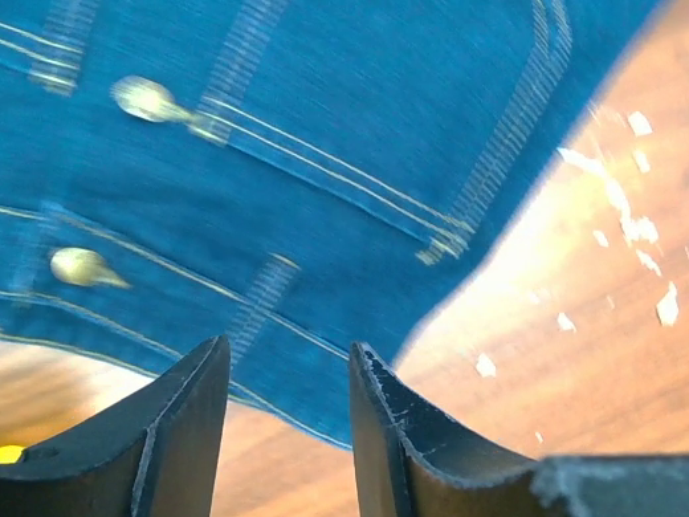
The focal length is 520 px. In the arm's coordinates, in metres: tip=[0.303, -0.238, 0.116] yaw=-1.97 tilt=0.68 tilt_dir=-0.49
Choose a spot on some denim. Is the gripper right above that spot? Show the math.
Denim: at (382, 93)
Spot straight below the gripper: (279, 281)
Gap right in the image ≈ 0.046 m
Gap up in the image ≈ 0.087 m
Image right, in the arm's axes = (cos(yaw), sin(yaw)) = (cos(-1.97), sin(-1.97)) = (-0.389, -0.921)
Image up, in the arm's axes = (-sin(yaw), cos(yaw)) = (0.921, -0.389)
Move = gap right * image right + gap up * image up = 0.046 * (-0.389, -0.921) + 0.087 * (0.921, -0.389) = (0.062, -0.076) m
Goal = tip + move = (0.303, -0.238) + (0.062, -0.076) = (0.365, -0.314) m
Length of the move = sqrt(0.062^2 + (-0.076)^2) = 0.098 m
Lined up (within 0.02 m)? 0.098 >= 0.02, so no
